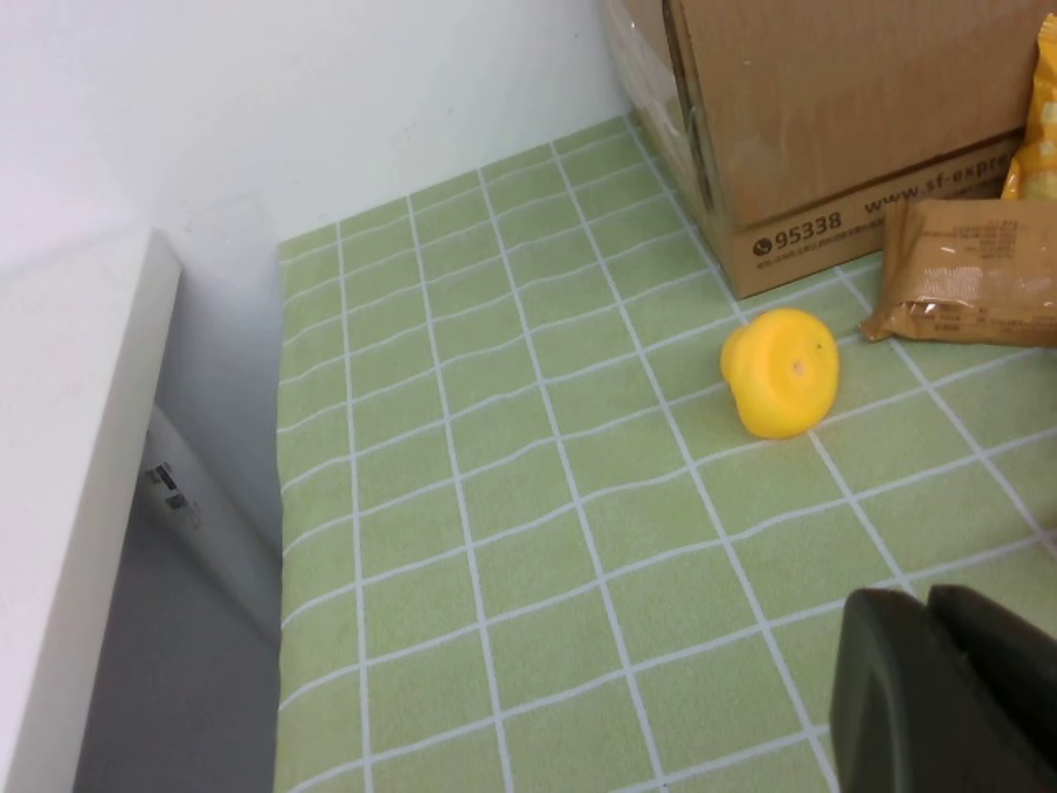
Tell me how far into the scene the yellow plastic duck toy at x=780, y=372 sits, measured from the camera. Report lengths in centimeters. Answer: It's about 36.7 cm away.
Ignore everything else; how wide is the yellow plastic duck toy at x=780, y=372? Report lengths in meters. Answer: Probably around 0.042 m.
